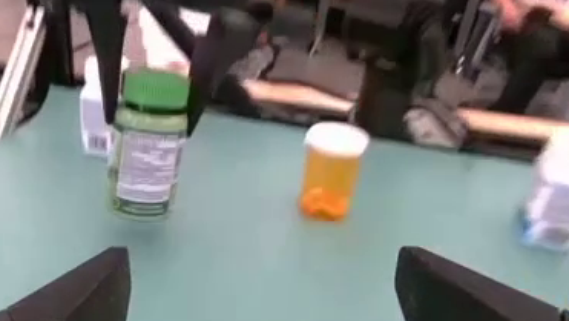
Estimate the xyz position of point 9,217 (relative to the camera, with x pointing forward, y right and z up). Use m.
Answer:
(0.337, -0.201, -0.041)

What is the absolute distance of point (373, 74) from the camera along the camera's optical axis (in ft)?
1.67

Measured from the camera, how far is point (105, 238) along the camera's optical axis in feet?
1.09

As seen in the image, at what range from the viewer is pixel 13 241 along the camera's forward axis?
314mm

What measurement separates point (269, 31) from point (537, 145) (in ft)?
1.19

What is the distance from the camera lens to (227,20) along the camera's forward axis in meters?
0.31

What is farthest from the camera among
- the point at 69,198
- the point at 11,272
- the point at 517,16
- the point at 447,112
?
the point at 517,16

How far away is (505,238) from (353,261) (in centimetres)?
13.1

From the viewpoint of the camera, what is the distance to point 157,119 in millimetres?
300

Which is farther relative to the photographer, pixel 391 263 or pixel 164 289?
pixel 391 263

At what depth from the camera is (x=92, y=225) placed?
34.4 centimetres

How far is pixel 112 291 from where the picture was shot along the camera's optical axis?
3.46 inches

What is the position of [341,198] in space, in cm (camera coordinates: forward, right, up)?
(39.1, 4.2, -3.0)

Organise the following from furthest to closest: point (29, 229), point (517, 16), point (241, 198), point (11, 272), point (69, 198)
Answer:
point (517, 16) → point (241, 198) → point (69, 198) → point (29, 229) → point (11, 272)

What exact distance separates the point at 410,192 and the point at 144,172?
0.801 feet

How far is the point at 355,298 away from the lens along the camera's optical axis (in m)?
0.32

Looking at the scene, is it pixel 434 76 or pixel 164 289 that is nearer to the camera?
pixel 164 289

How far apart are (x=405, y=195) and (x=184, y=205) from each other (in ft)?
0.62

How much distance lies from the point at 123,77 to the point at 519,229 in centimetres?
32.4

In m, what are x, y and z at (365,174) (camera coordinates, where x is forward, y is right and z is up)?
(0.469, 0.072, -0.013)

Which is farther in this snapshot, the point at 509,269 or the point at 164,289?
the point at 509,269

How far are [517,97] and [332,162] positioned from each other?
2599 millimetres

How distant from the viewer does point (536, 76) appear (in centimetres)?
258.8
